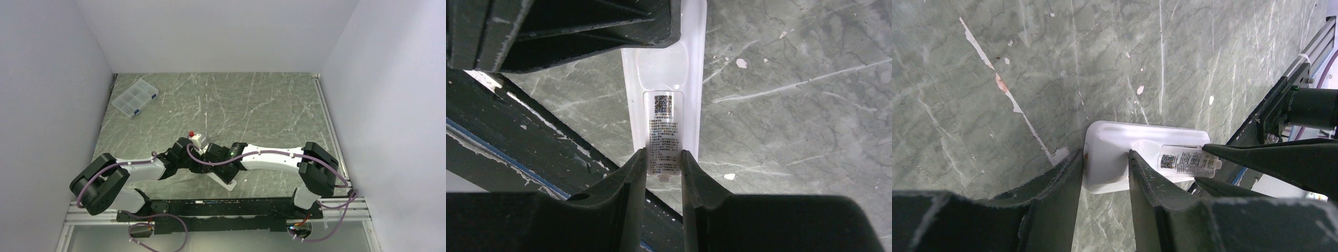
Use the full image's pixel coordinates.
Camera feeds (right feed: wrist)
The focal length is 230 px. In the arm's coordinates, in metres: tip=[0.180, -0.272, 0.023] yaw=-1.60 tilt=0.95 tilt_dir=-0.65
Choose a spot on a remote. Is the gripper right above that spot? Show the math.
Remote: at (1102, 147)
Spot straight below the gripper: (1105, 154)
Offset right in the picture ≈ -0.001 m
Offset up in the picture ≈ 0.005 m
Picture right, in the arm's axes = (cos(yaw), sin(yaw)) = (cos(-1.60), sin(-1.60)) = (-0.029, -1.000)
Picture up, in the arm's axes = (-sin(yaw), cos(yaw)) = (1.000, -0.029)
Move = offset right × picture right + offset up × picture up = -0.001 × (-0.029, -1.000) + 0.005 × (1.000, -0.029) = (0.005, 0.001) m
Goal = tip + move = (0.180, -0.272) + (0.005, 0.001) = (0.185, -0.271) m
Length of the move = √(0.005² + 0.001²) = 0.005 m
Lined up (within 0.02 m)? 0.005 < 0.02, so yes
